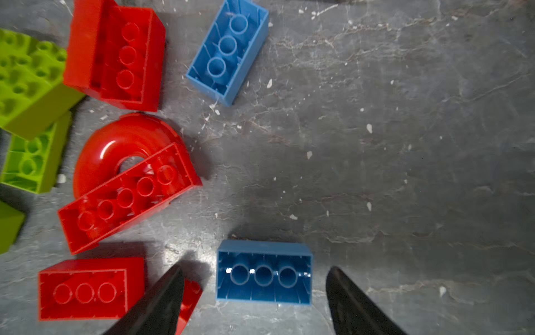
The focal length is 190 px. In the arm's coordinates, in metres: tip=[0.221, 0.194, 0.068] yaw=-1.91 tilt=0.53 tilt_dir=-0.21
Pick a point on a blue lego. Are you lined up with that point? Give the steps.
Blue lego: at (264, 271)
Where the gripper would land: (258, 249)
Offset right in the image ~ 0.004 m
Offset up in the image ~ -0.014 m
Image right, in the arm's axes = (cos(yaw), sin(yaw)) = (cos(-1.91), sin(-1.91)) = (-0.333, -0.943)
Image up, in the arm's axes = (-sin(yaw), cos(yaw)) = (0.943, -0.333)
Move = offset right * image right + offset up * image up = 0.004 * (-0.333, -0.943) + (-0.014) * (0.943, -0.333) = (-0.015, 0.001) m
New position = tip + move = (0.221, 0.194) + (-0.015, 0.001) = (0.206, 0.195) m
Distance to move = sqrt((-0.015)**2 + 0.001**2) = 0.015 m
Lined up (within 0.02 m)? 0.015 < 0.02, so yes
